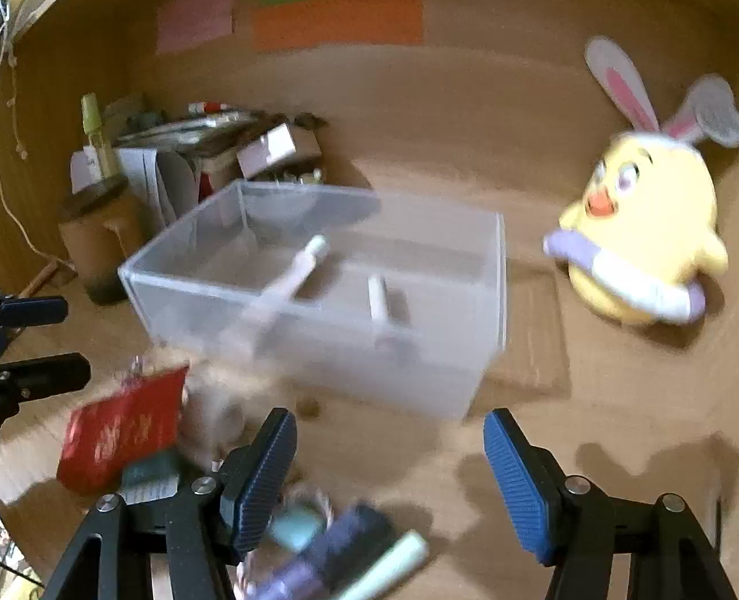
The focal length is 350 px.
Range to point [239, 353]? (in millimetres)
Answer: It's 232 millimetres away.
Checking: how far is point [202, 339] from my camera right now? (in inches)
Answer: Its depth is about 9 inches.
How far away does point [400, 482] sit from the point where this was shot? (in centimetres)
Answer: The depth is 18 centimetres.
